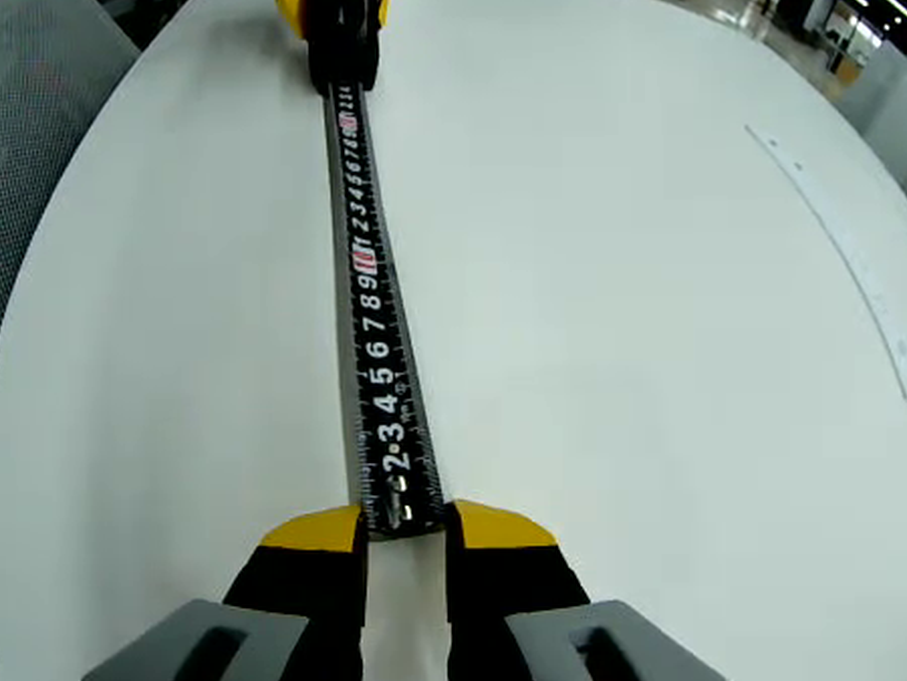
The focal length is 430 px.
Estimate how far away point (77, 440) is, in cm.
12.5
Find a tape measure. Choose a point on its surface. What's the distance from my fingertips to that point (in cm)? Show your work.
Where the fingertips would meet: at (422, 485), depth ≈ 12.5 cm
Tape measure: at (400, 490), depth ≈ 11.2 cm
Ahead = object depth - fingertip depth = 11.2 - 12.5 = -1.3 cm
Right of the fingertips ≈ -0.7 cm
Down from the fingertips ≈ -0.5 cm
Straight-line distance = sqrt(ahead^2 + right^2 + down^2) = sqrt((-1.3)^2 + (-0.7)^2 + (-0.5)^2) = 1.6 cm
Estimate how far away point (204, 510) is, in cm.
11.8
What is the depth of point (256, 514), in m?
0.119
